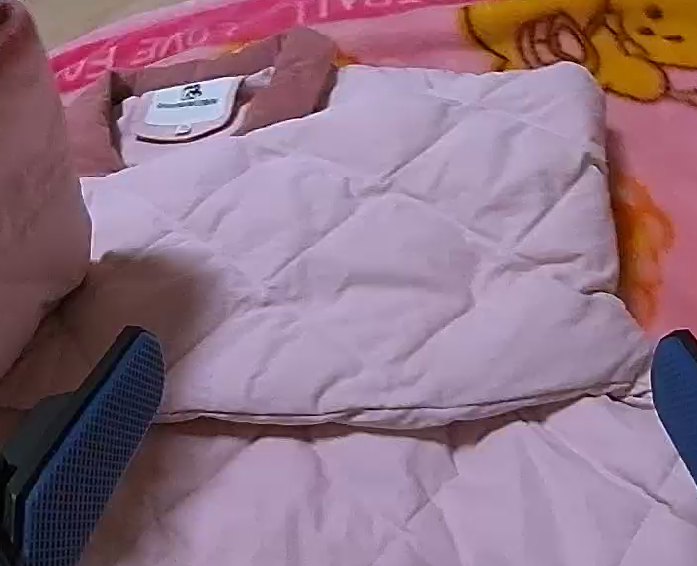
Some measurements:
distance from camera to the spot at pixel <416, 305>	24 cm
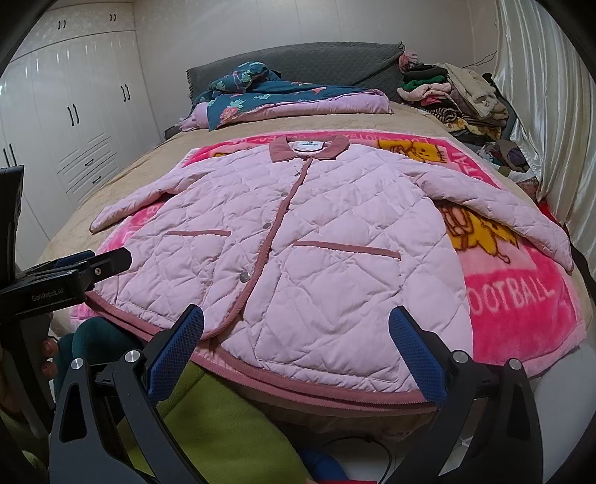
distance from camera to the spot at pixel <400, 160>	48 cm
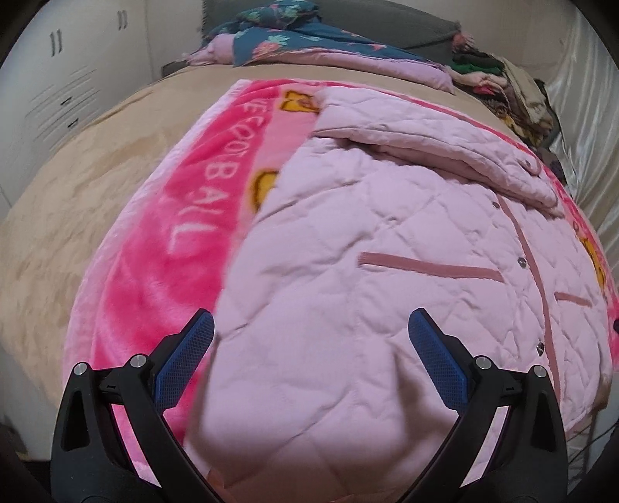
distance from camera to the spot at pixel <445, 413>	10 cm
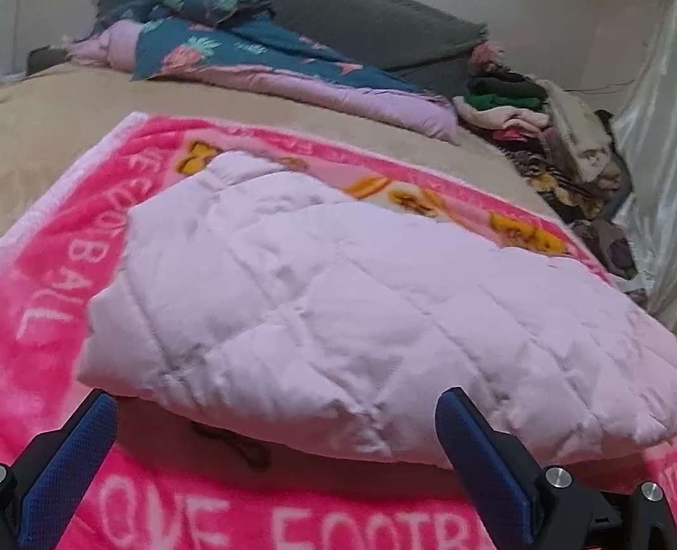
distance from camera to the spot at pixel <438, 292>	27 cm
